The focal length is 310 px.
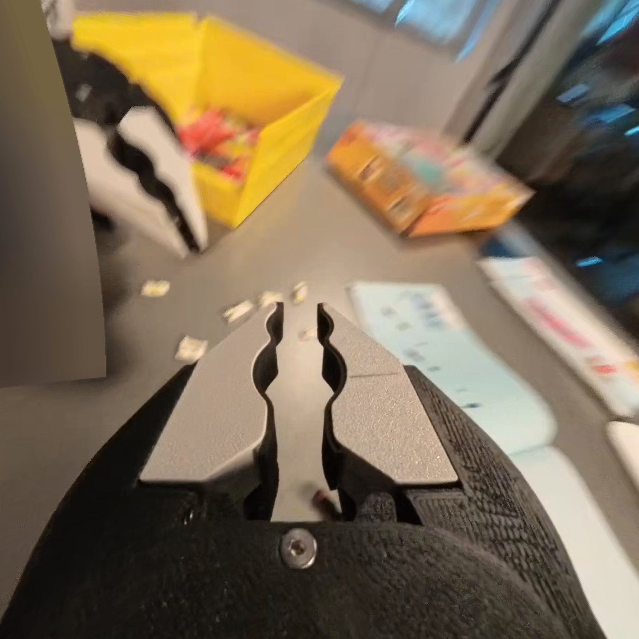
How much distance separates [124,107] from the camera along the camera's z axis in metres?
0.20

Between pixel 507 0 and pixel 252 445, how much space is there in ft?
12.81

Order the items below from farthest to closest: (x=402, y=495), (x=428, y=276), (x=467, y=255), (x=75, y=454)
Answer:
(x=467, y=255) > (x=428, y=276) > (x=75, y=454) > (x=402, y=495)

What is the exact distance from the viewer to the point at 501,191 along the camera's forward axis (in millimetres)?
520

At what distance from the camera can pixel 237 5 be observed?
214.8 centimetres

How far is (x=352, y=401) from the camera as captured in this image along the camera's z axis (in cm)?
8.2

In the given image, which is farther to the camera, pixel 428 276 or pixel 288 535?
pixel 428 276

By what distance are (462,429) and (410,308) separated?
0.27 meters

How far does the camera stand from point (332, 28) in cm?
241.4

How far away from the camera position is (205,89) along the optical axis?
48.0 cm

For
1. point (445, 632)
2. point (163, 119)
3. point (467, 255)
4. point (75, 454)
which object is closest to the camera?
point (445, 632)

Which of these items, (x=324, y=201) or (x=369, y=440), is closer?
(x=369, y=440)

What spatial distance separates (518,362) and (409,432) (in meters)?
0.33

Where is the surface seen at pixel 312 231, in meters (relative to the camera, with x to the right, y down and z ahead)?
(-0.010, -0.103, 0.375)

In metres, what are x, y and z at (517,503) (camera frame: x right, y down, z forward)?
(0.038, 0.036, 0.060)

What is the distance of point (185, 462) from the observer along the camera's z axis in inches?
2.54

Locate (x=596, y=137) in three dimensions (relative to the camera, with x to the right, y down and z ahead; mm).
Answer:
(2606, -1704, 3194)

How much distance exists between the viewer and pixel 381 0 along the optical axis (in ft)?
8.05

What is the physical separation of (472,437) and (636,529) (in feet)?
1.02

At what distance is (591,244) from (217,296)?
397.2 centimetres

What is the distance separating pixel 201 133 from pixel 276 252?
23.6 centimetres

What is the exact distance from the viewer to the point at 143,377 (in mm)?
193

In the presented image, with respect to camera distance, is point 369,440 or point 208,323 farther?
point 208,323
